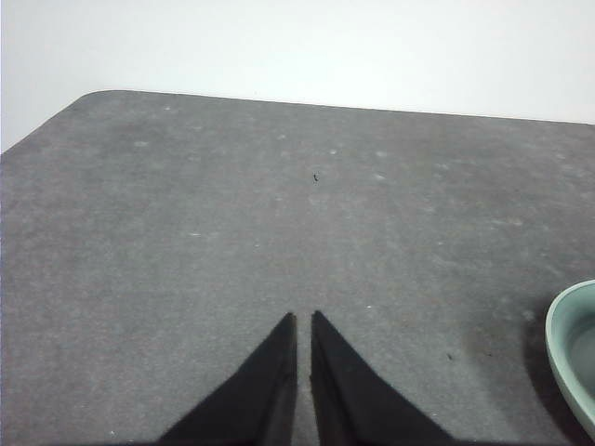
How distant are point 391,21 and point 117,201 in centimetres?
48.7

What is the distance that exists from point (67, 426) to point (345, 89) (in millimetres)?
608

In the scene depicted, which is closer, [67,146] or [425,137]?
[67,146]

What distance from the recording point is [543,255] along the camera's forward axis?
386mm

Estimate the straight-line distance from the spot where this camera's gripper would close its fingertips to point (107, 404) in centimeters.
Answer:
16.2

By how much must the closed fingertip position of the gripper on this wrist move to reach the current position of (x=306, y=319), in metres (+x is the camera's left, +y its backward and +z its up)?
(0.000, -0.168, -0.036)

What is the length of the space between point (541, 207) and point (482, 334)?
0.784 ft

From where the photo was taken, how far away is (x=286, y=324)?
112 millimetres

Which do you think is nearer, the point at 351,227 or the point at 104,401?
the point at 104,401

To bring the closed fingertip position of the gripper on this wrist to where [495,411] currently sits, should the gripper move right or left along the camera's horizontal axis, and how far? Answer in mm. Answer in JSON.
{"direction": "right", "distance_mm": 108}

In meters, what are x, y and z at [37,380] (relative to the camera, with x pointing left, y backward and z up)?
(0.147, -0.233, -0.087)

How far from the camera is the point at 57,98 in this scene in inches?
26.30

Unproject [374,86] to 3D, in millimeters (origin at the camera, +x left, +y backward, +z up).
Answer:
(-114, -693, 224)

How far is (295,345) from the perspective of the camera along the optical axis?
11.4 centimetres

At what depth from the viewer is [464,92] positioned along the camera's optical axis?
70.9 cm

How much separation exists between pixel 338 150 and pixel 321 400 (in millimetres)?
474

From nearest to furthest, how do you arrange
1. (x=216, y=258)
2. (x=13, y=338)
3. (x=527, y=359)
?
1. (x=13, y=338)
2. (x=527, y=359)
3. (x=216, y=258)

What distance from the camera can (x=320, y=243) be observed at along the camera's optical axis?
0.369m

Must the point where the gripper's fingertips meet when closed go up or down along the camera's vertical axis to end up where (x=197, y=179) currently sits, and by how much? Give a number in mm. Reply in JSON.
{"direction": "up", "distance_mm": 76}

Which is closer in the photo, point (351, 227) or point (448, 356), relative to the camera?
point (448, 356)

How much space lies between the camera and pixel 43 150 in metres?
0.468

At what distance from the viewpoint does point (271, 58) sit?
659 mm

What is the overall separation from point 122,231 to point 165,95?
0.397m

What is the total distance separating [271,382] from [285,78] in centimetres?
64.9

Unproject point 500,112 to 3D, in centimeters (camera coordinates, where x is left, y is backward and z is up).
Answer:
(-33.9, -73.3, 19.2)

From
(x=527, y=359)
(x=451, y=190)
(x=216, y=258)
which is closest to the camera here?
(x=527, y=359)

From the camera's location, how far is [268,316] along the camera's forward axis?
290mm
